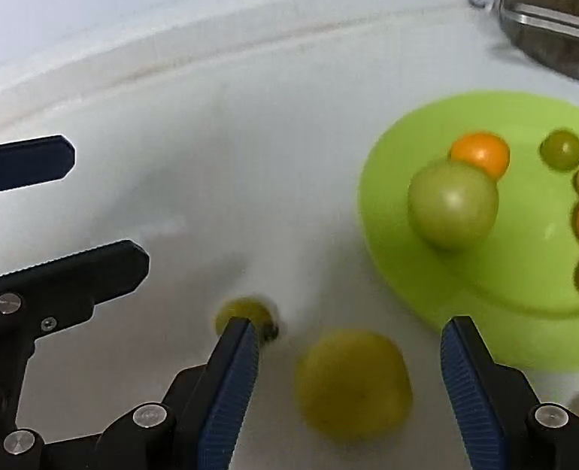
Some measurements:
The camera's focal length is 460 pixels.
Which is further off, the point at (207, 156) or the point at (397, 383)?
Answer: the point at (207, 156)
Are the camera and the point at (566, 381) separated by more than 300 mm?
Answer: no
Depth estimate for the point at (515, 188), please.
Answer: 274 mm
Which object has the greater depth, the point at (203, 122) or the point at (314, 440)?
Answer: the point at (203, 122)
